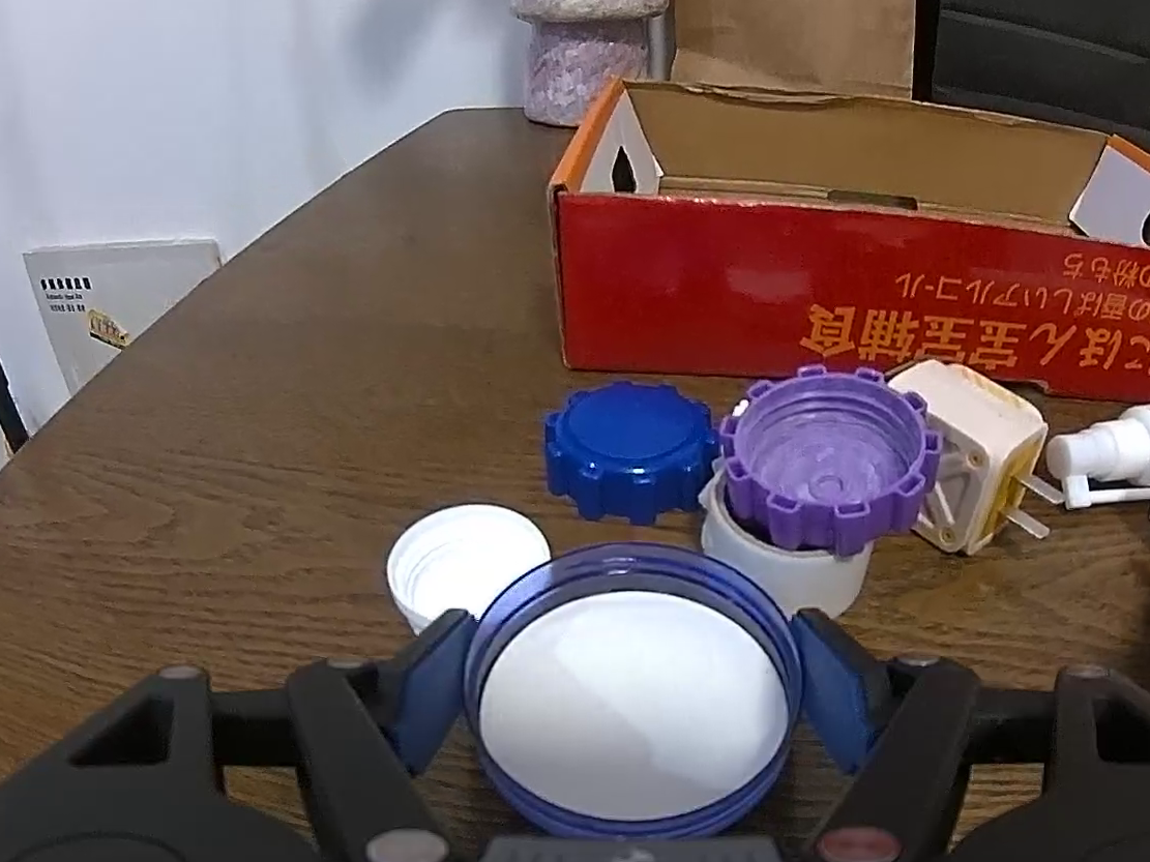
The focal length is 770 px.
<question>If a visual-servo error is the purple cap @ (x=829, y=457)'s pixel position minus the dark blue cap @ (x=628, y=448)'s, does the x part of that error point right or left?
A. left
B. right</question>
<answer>B.</answer>
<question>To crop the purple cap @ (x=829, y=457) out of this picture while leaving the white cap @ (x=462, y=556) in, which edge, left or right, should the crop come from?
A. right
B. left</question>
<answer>A.</answer>
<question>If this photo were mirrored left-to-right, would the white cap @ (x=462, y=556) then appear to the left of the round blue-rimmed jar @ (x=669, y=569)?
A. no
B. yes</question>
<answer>A.</answer>
